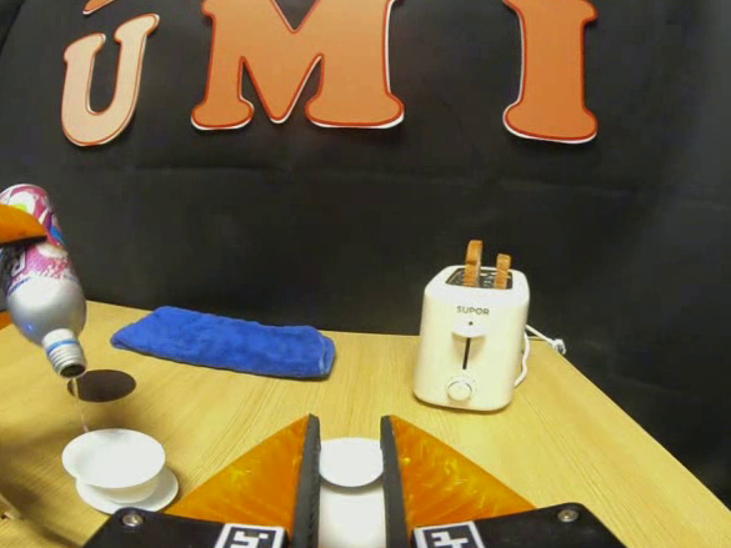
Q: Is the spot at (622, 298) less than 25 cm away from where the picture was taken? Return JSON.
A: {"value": false}
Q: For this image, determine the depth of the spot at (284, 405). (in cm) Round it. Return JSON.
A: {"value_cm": 45}
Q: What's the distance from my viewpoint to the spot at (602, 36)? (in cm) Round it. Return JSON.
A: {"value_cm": 44}
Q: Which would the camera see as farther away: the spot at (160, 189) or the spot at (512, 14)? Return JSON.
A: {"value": "spot at (160, 189)"}
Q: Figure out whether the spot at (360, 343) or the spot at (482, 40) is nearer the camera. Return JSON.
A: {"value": "spot at (482, 40)"}
